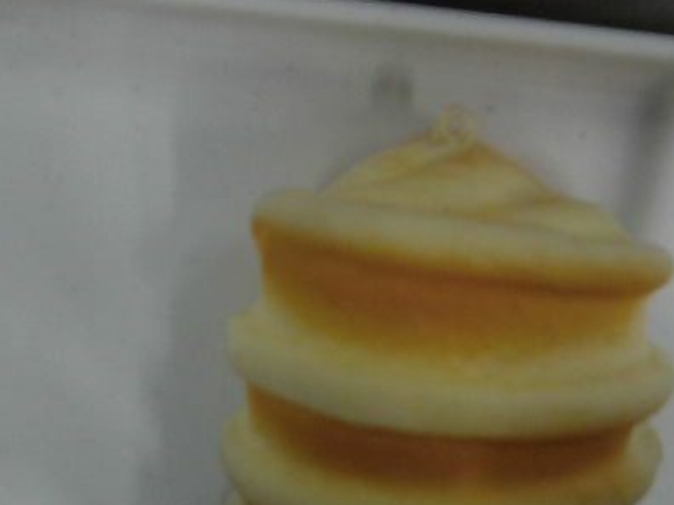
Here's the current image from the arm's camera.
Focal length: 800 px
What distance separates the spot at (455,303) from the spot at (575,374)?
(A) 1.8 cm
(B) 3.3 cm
A
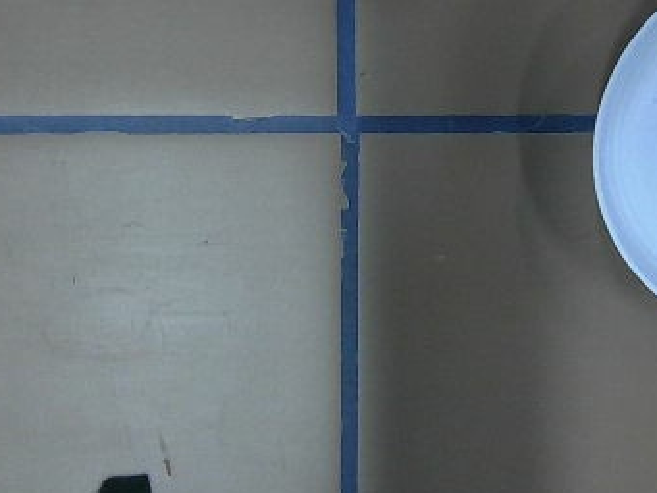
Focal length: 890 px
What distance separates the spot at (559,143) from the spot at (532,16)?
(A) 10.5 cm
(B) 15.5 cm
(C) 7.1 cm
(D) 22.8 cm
C
